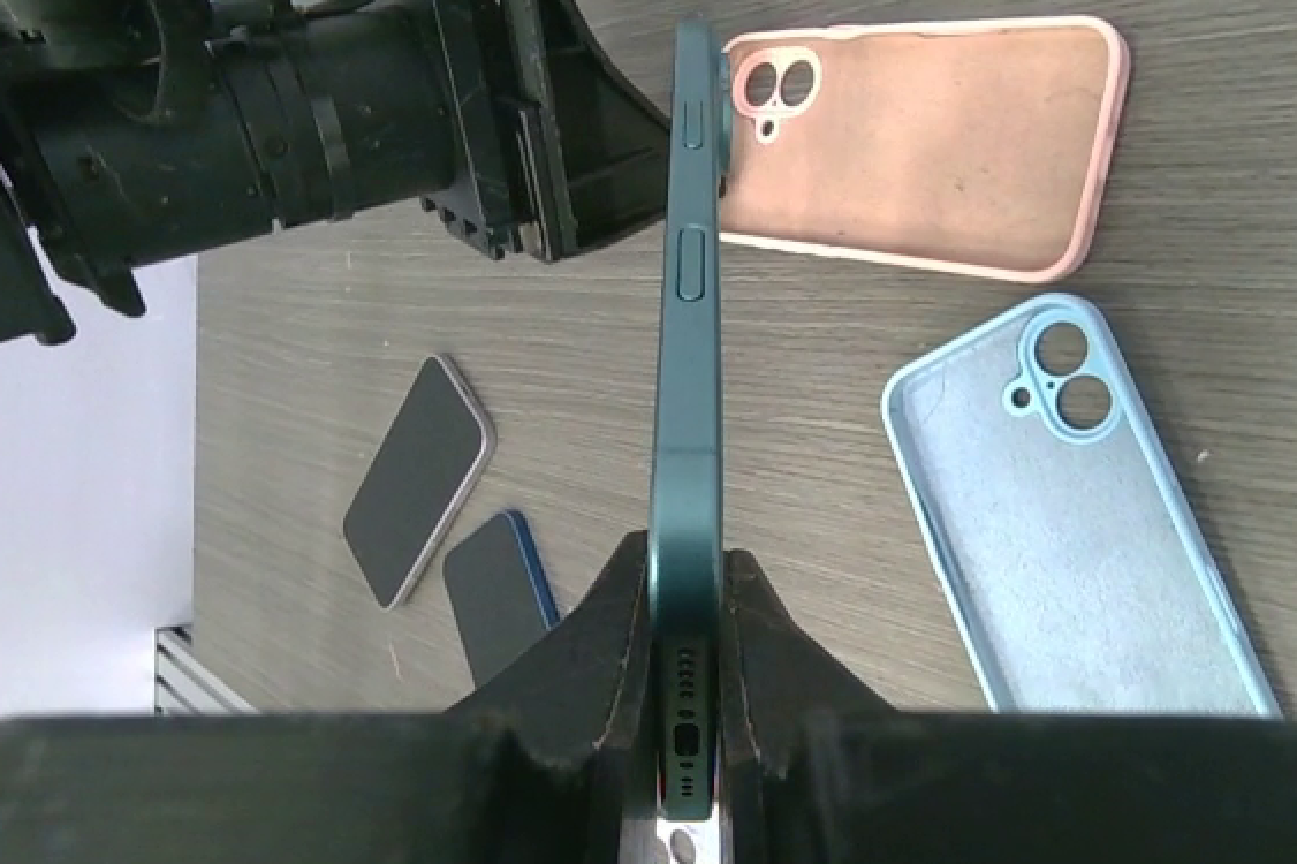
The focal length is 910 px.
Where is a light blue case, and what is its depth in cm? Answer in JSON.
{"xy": [1074, 565], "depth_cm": 26.9}
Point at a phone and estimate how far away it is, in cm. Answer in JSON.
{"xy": [434, 455], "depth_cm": 48.3}
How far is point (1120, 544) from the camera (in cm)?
26.0
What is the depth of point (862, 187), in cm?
31.3
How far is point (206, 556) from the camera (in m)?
0.719
